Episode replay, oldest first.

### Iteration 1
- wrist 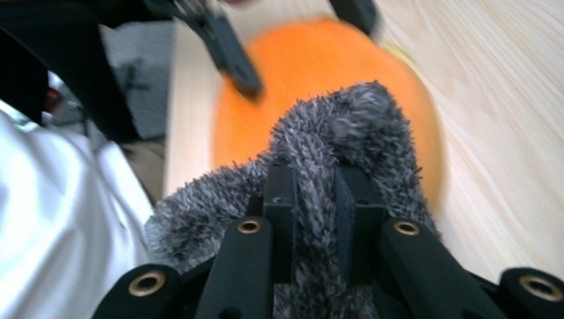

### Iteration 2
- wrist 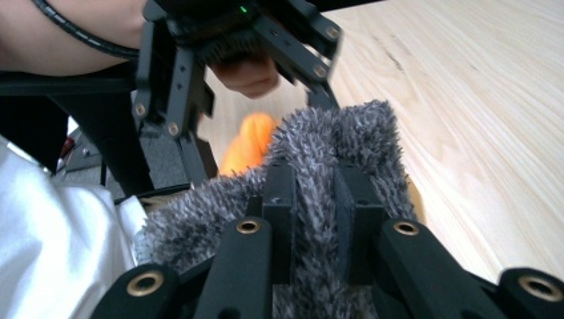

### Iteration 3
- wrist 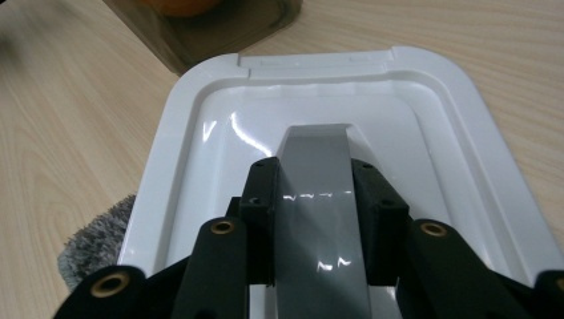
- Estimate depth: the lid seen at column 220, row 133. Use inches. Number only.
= 6.4
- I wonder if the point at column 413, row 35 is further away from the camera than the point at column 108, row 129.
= nope
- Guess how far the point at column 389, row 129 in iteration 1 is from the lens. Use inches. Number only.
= 3.5
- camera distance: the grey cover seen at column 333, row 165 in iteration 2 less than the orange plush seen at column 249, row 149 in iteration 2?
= yep
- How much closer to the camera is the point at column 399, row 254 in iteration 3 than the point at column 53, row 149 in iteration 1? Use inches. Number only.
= 9.1
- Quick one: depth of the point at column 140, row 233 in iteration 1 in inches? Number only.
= 11.1
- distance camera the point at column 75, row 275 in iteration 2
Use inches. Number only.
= 10.1
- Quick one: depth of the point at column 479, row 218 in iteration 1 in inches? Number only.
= 7.2
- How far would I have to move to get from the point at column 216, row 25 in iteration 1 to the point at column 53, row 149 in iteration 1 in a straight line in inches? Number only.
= 10.9
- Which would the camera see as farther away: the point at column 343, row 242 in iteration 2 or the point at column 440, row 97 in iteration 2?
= point at column 440, row 97 in iteration 2
